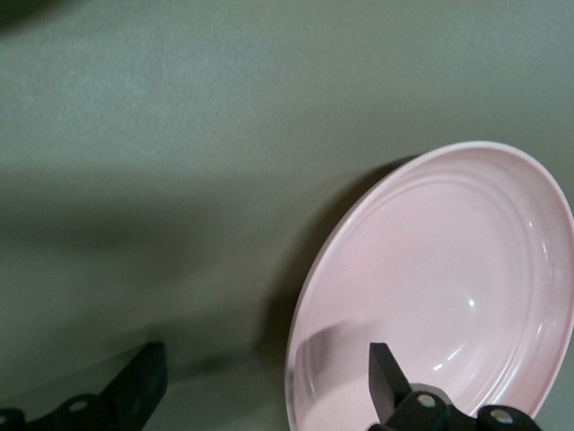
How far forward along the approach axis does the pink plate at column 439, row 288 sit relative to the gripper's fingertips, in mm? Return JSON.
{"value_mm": 33}

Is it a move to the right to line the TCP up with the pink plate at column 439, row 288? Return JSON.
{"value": true}

